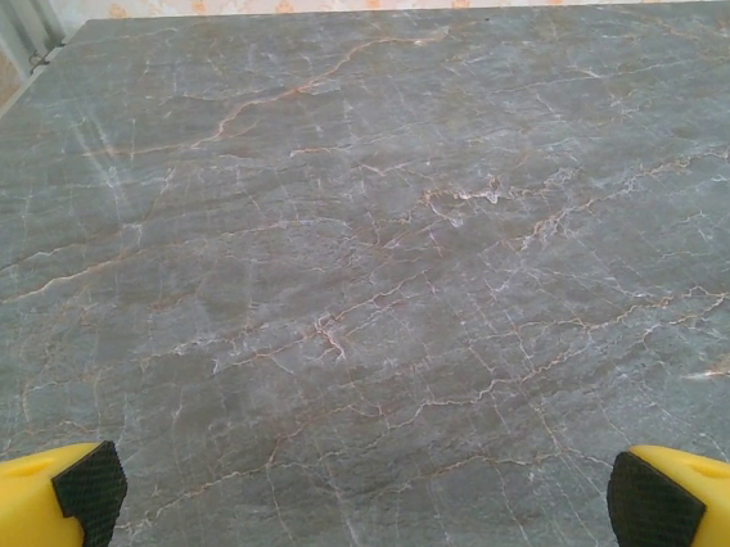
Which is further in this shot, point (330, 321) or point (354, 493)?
point (330, 321)

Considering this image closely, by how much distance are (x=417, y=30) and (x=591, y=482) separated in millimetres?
322

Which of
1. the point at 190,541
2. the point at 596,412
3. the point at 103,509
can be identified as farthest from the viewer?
the point at 596,412

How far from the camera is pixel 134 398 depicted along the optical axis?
188 mm

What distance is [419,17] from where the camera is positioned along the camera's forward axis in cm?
38.3

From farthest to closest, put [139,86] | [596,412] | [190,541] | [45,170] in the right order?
[139,86] → [45,170] → [596,412] → [190,541]

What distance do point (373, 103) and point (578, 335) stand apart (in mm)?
188

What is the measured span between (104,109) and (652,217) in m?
0.321

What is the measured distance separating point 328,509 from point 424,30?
0.332 meters

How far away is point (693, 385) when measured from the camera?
0.593 ft

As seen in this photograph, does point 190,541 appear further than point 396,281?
No

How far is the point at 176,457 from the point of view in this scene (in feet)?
0.564

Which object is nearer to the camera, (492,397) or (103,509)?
(103,509)

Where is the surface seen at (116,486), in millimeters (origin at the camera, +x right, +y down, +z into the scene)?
(-46, 39, 91)

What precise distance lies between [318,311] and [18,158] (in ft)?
0.708

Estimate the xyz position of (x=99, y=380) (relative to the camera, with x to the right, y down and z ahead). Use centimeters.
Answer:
(-10.3, 4.2, 19.3)

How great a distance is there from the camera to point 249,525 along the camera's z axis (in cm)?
15.7

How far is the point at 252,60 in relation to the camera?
1.156ft

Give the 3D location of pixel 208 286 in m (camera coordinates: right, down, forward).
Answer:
(-0.068, 0.006, 0.221)

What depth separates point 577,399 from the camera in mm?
179

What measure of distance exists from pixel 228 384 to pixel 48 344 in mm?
82

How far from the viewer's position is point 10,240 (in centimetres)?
24.6

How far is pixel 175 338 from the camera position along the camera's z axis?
8.04 inches
